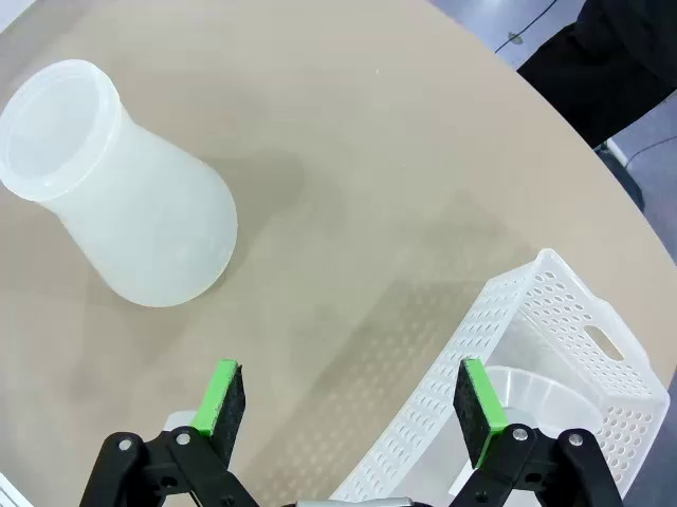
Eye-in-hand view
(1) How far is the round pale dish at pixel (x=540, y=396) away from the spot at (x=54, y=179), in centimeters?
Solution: 34.7
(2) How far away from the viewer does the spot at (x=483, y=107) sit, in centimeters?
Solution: 30.7
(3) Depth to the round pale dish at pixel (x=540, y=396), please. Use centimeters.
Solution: 28.1
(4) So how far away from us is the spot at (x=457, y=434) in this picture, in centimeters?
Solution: 26.6
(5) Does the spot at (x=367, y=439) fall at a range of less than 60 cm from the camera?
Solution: Yes.
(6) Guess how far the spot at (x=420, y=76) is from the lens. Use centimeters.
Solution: 30.0
